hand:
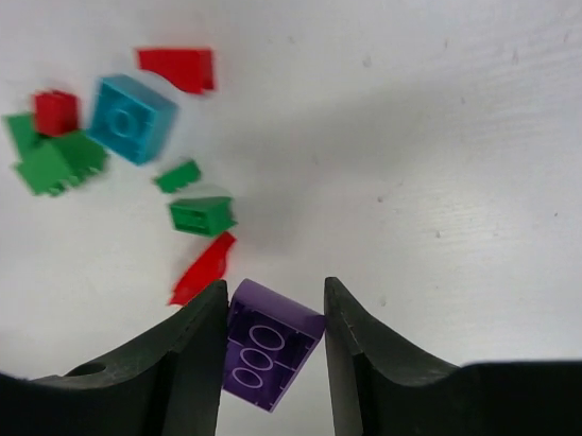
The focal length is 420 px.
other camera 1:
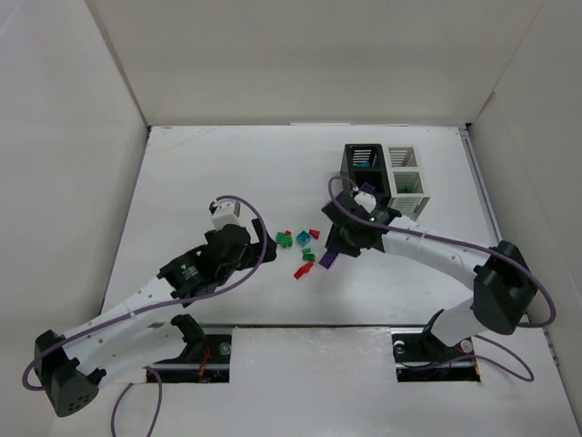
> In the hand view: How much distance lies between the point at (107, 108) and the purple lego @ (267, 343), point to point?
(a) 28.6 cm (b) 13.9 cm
(b) 13.9 cm
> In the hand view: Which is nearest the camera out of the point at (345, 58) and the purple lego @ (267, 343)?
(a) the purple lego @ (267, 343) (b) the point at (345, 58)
(a) the purple lego @ (267, 343)
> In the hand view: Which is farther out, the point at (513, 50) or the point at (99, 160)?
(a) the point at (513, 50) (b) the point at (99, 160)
(b) the point at (99, 160)
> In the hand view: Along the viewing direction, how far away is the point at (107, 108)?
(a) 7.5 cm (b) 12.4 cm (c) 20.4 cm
(c) 20.4 cm
